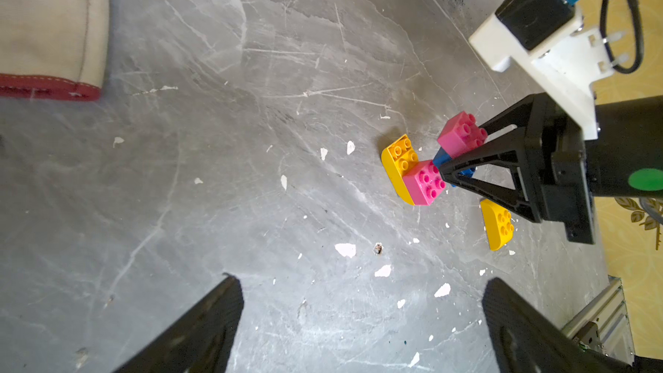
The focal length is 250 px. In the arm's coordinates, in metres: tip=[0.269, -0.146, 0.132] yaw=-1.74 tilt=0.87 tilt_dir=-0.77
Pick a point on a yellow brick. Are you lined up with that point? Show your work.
Yellow brick: at (400, 155)
Going straight down, the gripper lands at: (272, 249)
Gap right in the picture ≈ 0.118 m
Gap up in the picture ≈ 0.079 m
Picture right, in the arm's axes = (cos(yaw), sin(yaw)) = (cos(-1.74), sin(-1.74)) = (-0.168, -0.986)
Picture up, in the arm's axes = (-sin(yaw), cos(yaw)) = (0.986, -0.168)
Move = gap right · picture right + gap up · picture up = 0.118 · (-0.168, -0.986) + 0.079 · (0.986, -0.168) = (0.058, -0.130) m
Goal = tip + move = (0.269, -0.146) + (0.058, -0.130) = (0.327, -0.276) m
Distance to move = √(0.058² + (-0.130)²) = 0.142 m
Lined up (within 0.02 m)? 0.142 ≥ 0.02, so no
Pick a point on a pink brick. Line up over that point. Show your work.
Pink brick: at (463, 129)
Going straight down, the gripper lands at: (272, 249)
Gap right in the picture ≈ 0.129 m
Gap up in the picture ≈ 0.090 m
Picture right, in the arm's axes = (cos(yaw), sin(yaw)) = (cos(-1.74), sin(-1.74)) = (-0.168, -0.986)
Picture up, in the arm's axes = (-sin(yaw), cos(yaw)) = (0.986, -0.168)
Move = gap right · picture right + gap up · picture up = 0.129 · (-0.168, -0.986) + 0.090 · (0.986, -0.168) = (0.067, -0.142) m
Goal = tip + move = (0.269, -0.146) + (0.067, -0.142) = (0.336, -0.288) m
Distance to move = √(0.067² + (-0.142)²) = 0.157 m
Lined up before the move (within 0.02 m)? 0.157 ≥ 0.02, so no
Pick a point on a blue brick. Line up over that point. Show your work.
Blue brick: at (443, 158)
Going straight down, the gripper lands at: (272, 249)
Gap right in the picture ≈ 0.134 m
Gap up in the picture ≈ 0.072 m
Picture right, in the arm's axes = (cos(yaw), sin(yaw)) = (cos(-1.74), sin(-1.74)) = (-0.168, -0.986)
Picture up, in the arm's axes = (-sin(yaw), cos(yaw)) = (0.986, -0.168)
Move = gap right · picture right + gap up · picture up = 0.134 · (-0.168, -0.986) + 0.072 · (0.986, -0.168) = (0.048, -0.144) m
Goal = tip + move = (0.269, -0.146) + (0.048, -0.144) = (0.317, -0.290) m
Distance to move = √(0.048² + (-0.144)²) = 0.152 m
Lined up before the move (within 0.02 m)? 0.152 ≥ 0.02, so no
